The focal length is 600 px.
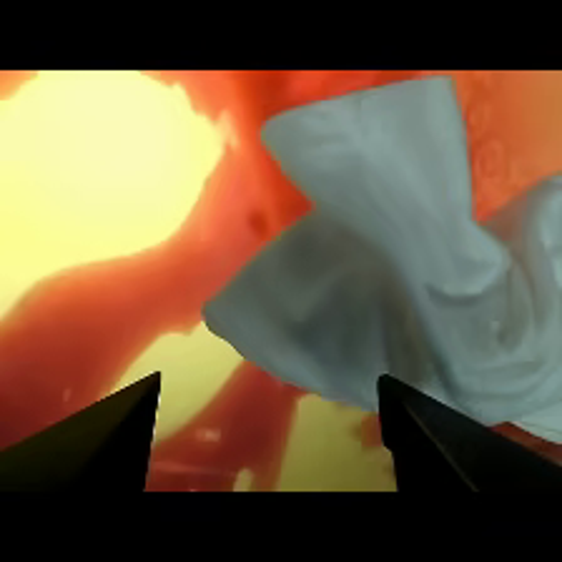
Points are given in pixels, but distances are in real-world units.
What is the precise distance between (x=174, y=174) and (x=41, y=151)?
50mm

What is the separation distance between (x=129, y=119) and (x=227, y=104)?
0.128ft

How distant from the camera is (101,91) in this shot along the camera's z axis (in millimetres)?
220

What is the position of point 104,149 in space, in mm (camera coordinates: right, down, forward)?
(-59, -54, 228)

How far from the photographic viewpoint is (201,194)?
0.25 m

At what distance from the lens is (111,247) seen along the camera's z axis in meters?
0.24

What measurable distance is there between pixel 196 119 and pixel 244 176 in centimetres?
3.1

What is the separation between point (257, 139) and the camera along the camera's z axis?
24.8 centimetres

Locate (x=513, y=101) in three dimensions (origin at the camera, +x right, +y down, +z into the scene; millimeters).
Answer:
(125, -95, 299)

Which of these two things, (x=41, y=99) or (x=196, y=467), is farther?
(x=196, y=467)

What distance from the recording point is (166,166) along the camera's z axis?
23.9 centimetres

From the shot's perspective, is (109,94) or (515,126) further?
(515,126)

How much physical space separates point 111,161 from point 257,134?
60mm

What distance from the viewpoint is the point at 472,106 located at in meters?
0.29

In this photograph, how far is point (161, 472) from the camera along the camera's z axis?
0.29 metres

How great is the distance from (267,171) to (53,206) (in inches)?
3.44

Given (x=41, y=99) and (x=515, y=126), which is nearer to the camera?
(x=41, y=99)

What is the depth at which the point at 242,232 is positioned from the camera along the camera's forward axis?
0.859 feet

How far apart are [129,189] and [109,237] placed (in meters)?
0.02

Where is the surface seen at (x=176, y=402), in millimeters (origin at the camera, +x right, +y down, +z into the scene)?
(-39, 52, 284)

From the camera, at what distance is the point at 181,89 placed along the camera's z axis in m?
0.23
